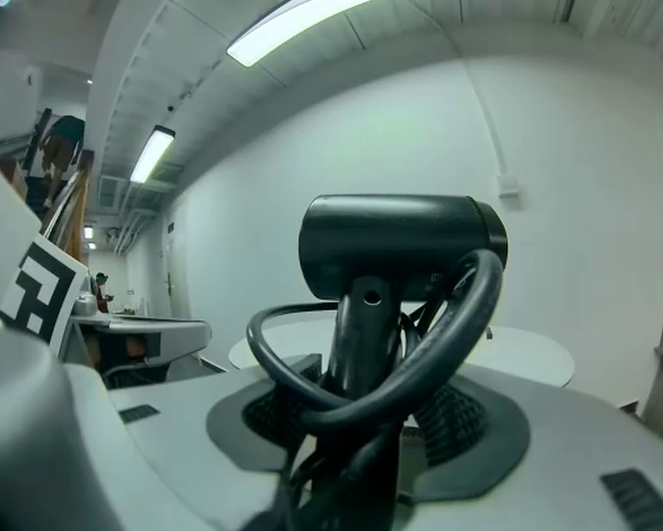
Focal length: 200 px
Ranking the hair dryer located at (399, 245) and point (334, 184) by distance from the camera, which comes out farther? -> point (334, 184)
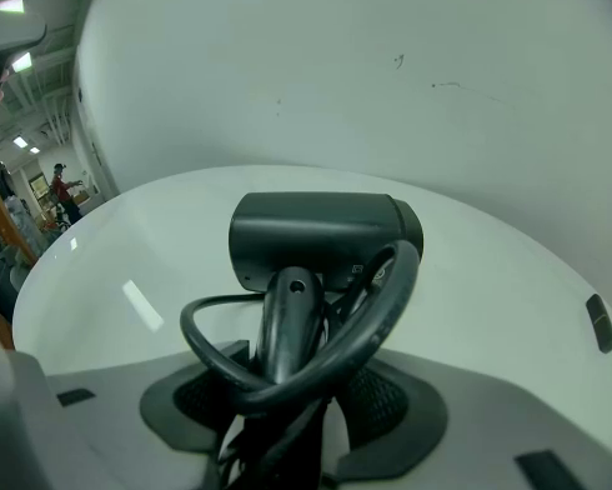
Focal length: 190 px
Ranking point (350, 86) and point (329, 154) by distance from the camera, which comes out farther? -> point (329, 154)
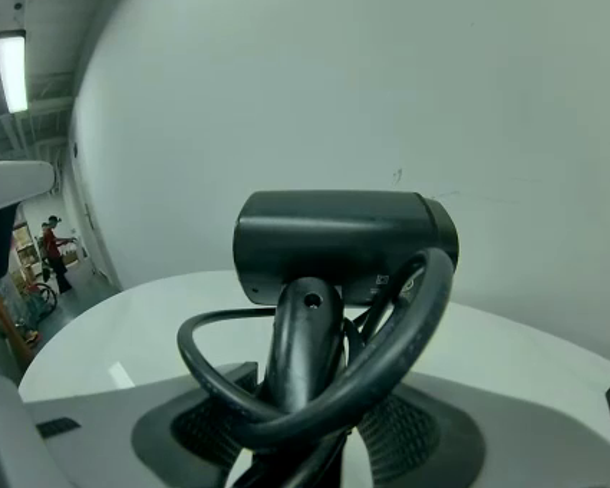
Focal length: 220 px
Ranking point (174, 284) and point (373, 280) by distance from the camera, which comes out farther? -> point (174, 284)
